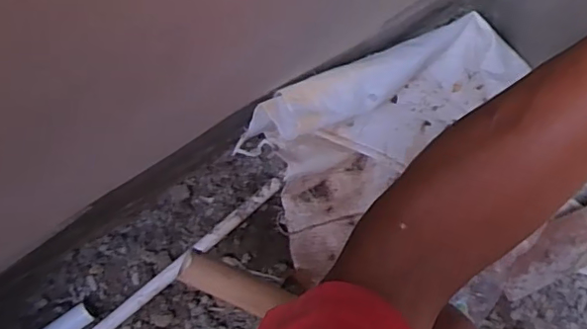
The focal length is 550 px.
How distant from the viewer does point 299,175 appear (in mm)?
665

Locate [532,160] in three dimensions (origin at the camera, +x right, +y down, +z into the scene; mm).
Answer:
(121, -2, 277)

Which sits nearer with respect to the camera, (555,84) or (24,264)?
(555,84)

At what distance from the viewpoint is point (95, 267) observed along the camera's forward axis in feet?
2.146

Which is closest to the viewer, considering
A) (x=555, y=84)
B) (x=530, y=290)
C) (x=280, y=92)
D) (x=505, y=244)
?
(x=555, y=84)

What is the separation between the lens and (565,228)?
71.1 centimetres

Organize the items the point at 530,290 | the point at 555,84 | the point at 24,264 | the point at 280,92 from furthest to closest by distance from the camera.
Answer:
the point at 530,290 > the point at 24,264 > the point at 280,92 > the point at 555,84

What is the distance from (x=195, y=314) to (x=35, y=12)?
0.487m

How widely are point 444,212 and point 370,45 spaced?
0.337m

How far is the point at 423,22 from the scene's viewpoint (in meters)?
0.654

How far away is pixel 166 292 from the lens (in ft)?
2.196

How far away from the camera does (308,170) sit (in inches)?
26.17

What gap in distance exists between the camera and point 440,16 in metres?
0.681

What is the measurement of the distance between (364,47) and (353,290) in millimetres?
347

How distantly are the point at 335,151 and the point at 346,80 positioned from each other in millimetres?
139

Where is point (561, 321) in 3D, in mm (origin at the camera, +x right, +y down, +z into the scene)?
(349, 205, 697)

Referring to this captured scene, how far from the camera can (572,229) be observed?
713mm

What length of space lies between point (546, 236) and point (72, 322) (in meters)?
0.585

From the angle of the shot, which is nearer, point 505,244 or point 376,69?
point 505,244

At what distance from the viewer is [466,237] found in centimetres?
29.5

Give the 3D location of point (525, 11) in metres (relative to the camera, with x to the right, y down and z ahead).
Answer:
(0.258, -0.170, 0.613)

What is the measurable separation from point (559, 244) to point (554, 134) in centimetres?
48.8

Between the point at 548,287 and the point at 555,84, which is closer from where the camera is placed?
the point at 555,84
